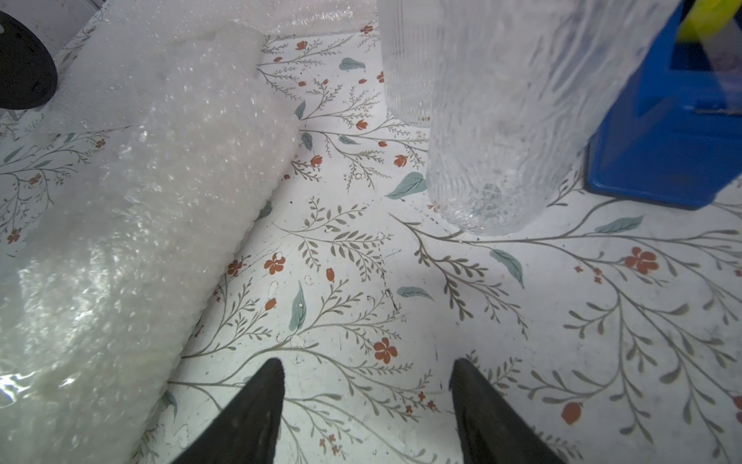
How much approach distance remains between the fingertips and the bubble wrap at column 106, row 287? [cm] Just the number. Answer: 5.0
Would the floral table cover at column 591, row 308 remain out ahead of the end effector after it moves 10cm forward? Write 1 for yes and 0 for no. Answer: 0
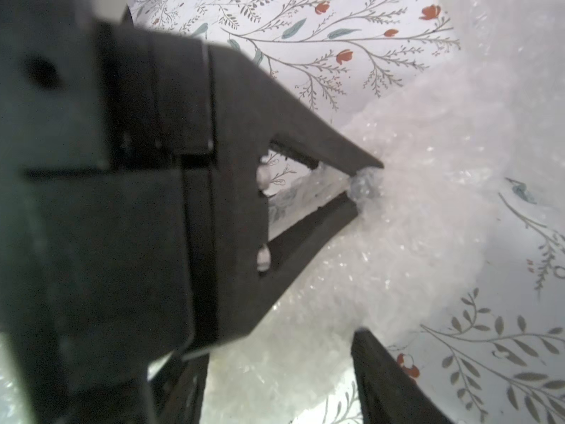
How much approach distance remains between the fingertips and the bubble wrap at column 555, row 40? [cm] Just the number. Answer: 6.8
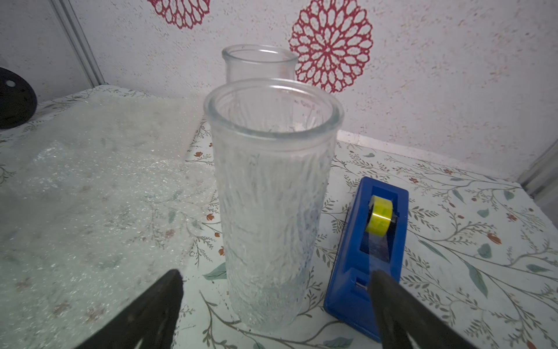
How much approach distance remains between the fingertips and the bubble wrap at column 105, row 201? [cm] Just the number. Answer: 18.0
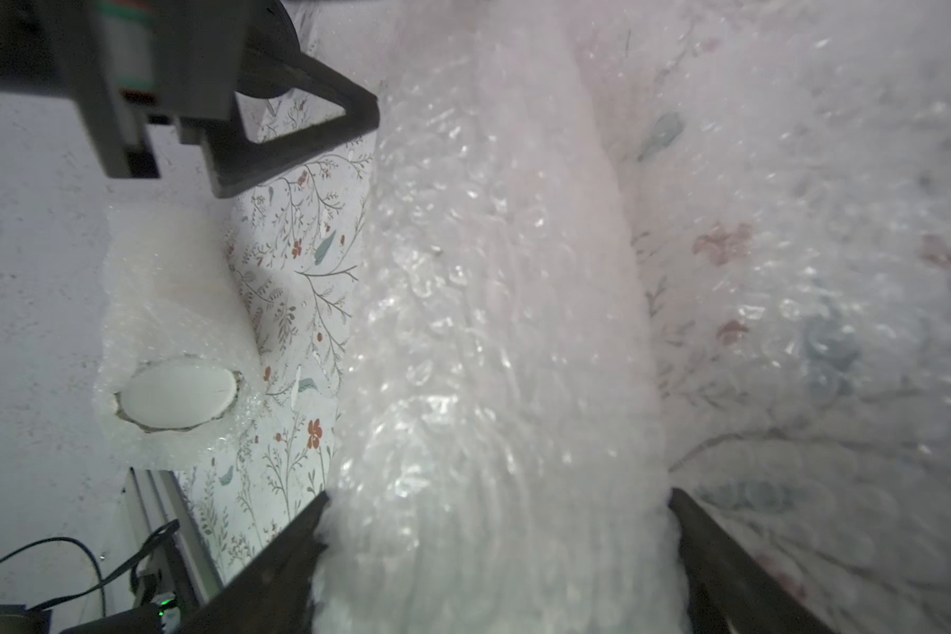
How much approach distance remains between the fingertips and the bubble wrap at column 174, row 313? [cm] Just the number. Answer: 17.2
